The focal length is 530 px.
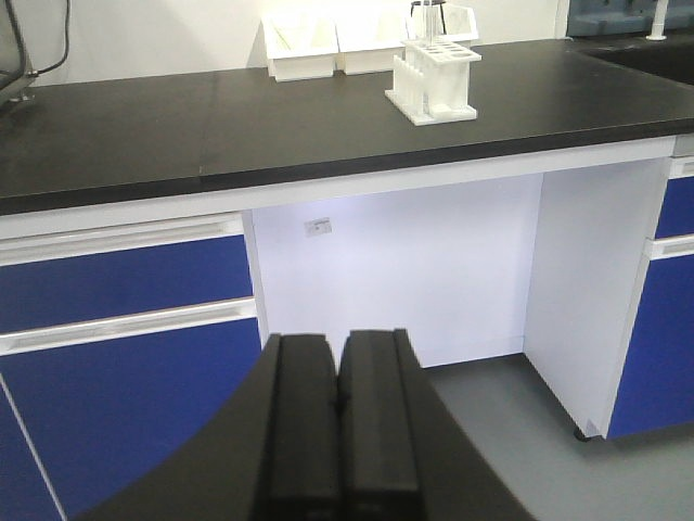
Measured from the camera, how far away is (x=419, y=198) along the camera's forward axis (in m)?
1.200

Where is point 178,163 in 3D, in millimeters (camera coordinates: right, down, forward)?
(-223, -105, 763)

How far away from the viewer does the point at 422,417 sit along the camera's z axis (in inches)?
3.36

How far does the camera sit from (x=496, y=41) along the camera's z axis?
1.440 metres

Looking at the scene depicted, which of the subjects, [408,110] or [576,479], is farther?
[576,479]

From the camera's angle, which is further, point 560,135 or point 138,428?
point 138,428

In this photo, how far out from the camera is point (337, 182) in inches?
29.71

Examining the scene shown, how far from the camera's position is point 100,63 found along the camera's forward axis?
132.0 cm

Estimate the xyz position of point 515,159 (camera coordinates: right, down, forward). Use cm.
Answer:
(26.2, -11.3, 77.5)

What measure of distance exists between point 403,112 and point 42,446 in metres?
0.821

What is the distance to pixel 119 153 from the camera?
814 millimetres

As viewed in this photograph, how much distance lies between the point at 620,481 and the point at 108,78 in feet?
4.858

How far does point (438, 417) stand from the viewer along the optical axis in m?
0.086

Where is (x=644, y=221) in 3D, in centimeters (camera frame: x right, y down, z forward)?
(52.3, -2.6, 90.6)

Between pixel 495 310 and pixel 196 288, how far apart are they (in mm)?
859

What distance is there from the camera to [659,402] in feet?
3.558

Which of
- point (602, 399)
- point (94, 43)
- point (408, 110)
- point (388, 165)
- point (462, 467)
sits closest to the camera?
point (462, 467)

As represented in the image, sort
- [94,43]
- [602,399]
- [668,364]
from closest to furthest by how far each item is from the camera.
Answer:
1. [668,364]
2. [602,399]
3. [94,43]

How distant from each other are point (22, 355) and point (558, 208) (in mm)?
1052

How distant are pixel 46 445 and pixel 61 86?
848 mm

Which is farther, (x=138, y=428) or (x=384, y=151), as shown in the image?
(x=138, y=428)

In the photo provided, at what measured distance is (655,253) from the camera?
0.905 metres

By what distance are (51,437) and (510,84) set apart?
1.030m
